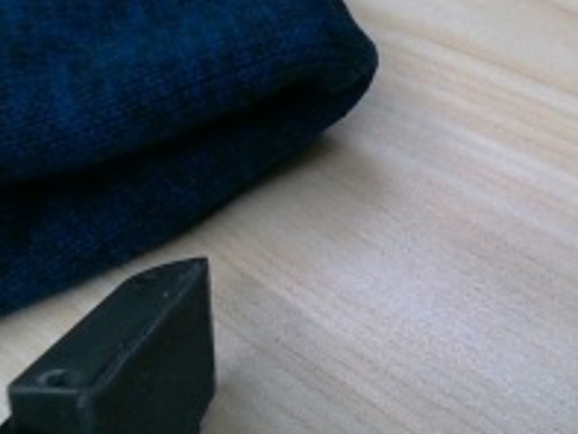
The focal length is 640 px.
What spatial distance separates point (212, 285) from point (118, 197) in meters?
0.023

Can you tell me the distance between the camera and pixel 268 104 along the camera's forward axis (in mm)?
125

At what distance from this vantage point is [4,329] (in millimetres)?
120

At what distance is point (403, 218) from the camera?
4.72 inches

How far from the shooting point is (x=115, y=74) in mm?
113

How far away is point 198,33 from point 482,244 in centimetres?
6.3

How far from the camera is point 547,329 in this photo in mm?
104

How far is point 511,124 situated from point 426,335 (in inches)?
1.98

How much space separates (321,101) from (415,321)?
46mm

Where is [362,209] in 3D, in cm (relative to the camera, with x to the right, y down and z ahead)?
(1.4, -0.1, 12.2)

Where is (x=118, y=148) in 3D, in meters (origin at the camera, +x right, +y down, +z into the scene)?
(-0.028, -0.011, 0.113)

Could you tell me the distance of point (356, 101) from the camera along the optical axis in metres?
0.127

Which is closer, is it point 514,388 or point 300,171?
point 514,388

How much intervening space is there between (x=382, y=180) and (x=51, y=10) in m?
0.069

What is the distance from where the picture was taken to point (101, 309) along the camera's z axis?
7.8 centimetres

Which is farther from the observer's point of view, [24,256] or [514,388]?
[24,256]

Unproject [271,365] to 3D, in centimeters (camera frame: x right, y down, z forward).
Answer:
(-0.3, 2.5, 10.9)

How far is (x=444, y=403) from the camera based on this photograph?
10.1 centimetres

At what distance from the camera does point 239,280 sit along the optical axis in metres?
0.118

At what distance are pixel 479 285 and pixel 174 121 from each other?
60 mm

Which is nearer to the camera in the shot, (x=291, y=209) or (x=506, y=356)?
(x=506, y=356)
